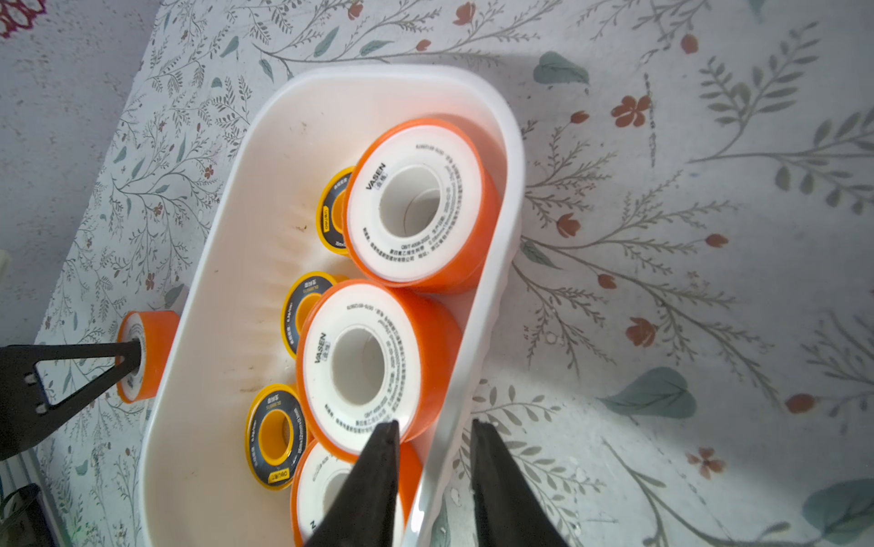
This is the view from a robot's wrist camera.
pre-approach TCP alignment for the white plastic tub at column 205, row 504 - left: 131mm; down: 103mm
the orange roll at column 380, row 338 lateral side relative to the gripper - left
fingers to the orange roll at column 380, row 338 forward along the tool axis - 43mm
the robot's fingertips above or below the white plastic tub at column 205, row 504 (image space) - above
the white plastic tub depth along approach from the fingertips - 36mm
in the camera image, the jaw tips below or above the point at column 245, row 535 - above
